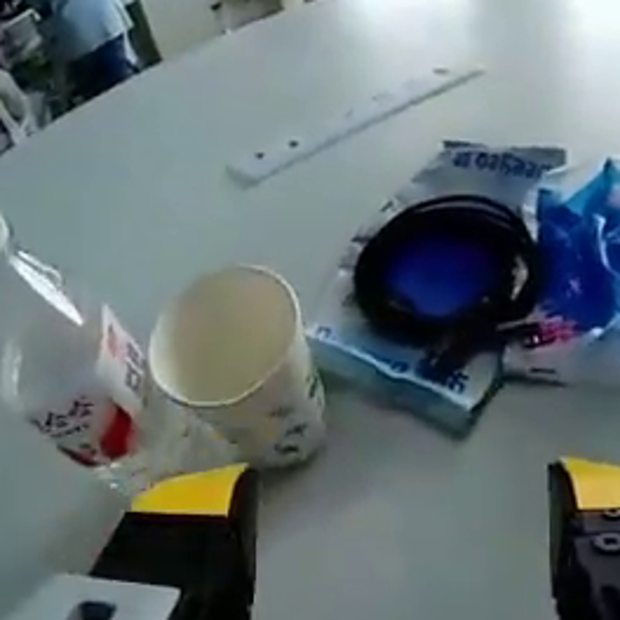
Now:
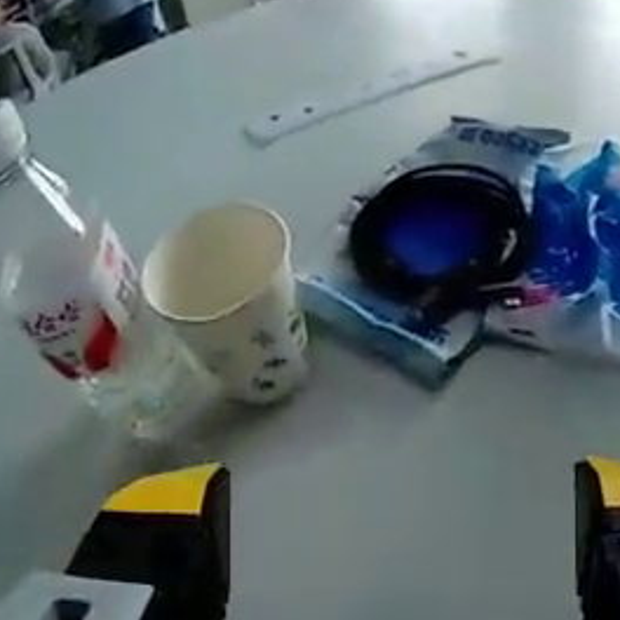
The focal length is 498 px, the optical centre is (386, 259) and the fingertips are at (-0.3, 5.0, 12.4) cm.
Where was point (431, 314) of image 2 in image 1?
[447, 359]
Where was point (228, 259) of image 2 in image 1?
[238, 332]
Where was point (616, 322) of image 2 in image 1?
out of view
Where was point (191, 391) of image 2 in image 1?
[210, 459]
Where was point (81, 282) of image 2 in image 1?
[87, 376]
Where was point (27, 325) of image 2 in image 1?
[36, 423]
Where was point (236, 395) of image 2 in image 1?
[257, 463]
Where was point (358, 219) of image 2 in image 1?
[360, 262]
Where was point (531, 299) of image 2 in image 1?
[548, 335]
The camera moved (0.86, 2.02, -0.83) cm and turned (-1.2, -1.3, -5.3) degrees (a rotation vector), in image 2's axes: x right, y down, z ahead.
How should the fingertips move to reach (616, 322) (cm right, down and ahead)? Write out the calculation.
Match in image 1: out of view, so can't triangulate
Depth ≈ 21.3 cm
Right of the camera ≈ 10.7 cm
Down from the camera ≈ 2.9 cm
Offset = (right, down, depth) − fingertips = (10.7, 2.9, 21.3) − (-0.3, 5.0, 12.4) = (11.0, -2.1, 8.9) cm
Between the fingers? no
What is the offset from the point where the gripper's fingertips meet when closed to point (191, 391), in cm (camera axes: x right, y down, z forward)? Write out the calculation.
Match in image 1: (210, 459)
Lens distortion: too large to triangulate
Depth ≈ 24.0 cm
Right of the camera ≈ -10.2 cm
Down from the camera ≈ 6.9 cm
Offset = (right, down, depth) − fingertips = (-10.2, 6.9, 24.0) − (-0.3, 5.0, 12.4) = (-9.9, 1.9, 11.6) cm
Between the fingers? no
